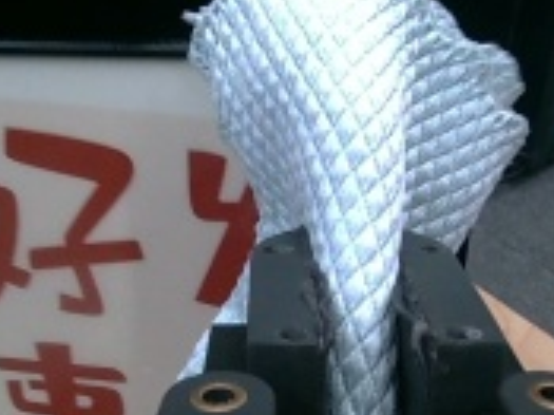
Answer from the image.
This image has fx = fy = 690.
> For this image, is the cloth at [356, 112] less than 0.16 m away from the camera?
Yes
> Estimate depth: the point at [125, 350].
15.8 cm
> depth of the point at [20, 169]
14.7 cm
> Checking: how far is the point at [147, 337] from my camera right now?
15.6 cm
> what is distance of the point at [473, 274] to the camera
139.9 cm
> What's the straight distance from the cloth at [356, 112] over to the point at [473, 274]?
136.9 cm
